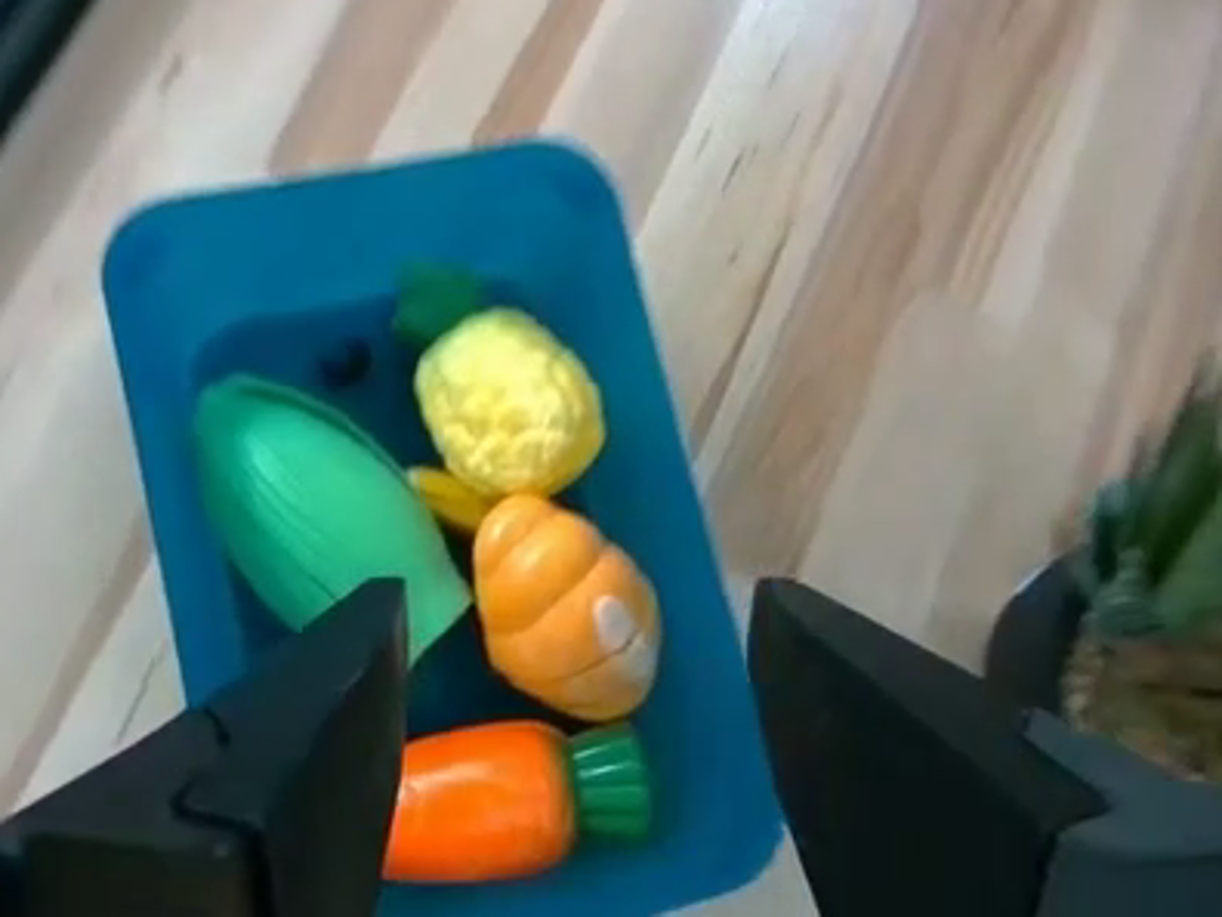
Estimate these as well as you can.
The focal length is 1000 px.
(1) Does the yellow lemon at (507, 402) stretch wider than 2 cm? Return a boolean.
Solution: True
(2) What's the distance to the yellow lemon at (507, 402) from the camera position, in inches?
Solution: 10.1 in
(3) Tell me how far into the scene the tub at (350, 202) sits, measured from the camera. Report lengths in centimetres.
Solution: 25.3 cm
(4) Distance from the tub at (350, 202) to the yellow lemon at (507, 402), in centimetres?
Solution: 6.4 cm
